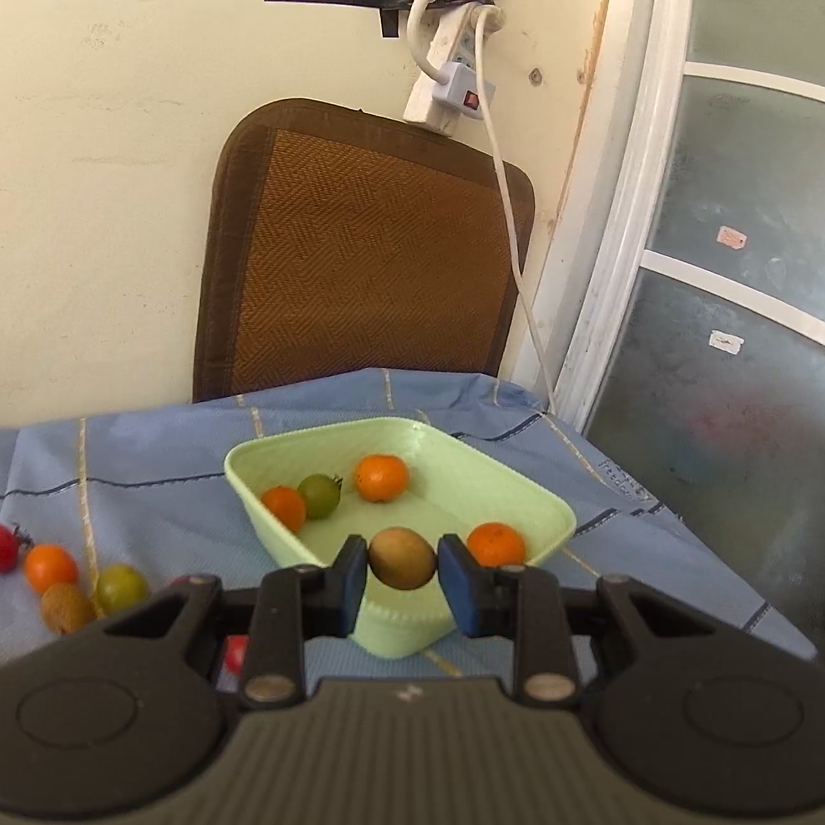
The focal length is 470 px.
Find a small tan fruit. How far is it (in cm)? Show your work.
Position in the image: (402, 560)
Opposite edges: (380, 580), (423, 537)
Apparent span = √((423 - 380)² + (580 - 537)²) = 61 px
Actual span ≈ 1.9 cm
Distance = focal length × actual span / apparent span = 470 × 1.9 / 61 = 14.6 cm
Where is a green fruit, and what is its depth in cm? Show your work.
Position in the image: (321, 491)
Opposite edges: (319, 474), (319, 518)
Apparent span = 518 - 474 = 44 px
Actual span ≈ 3.0 cm
Distance = focal length × actual span / apparent span = 470 × 3.0 / 44 = 32.0 cm
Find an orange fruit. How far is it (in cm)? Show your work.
Position in the image: (381, 476)
Opposite edges: (354, 478), (409, 478)
Apparent span = 409 - 354 = 55 px
Actual span ≈ 4.0 cm
Distance = focal length × actual span / apparent span = 470 × 4.0 / 55 = 34.2 cm
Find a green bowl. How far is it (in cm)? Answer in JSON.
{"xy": [459, 488], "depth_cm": 35.8}
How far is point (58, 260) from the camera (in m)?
0.288
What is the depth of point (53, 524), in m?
0.242
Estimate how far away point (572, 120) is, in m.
0.509
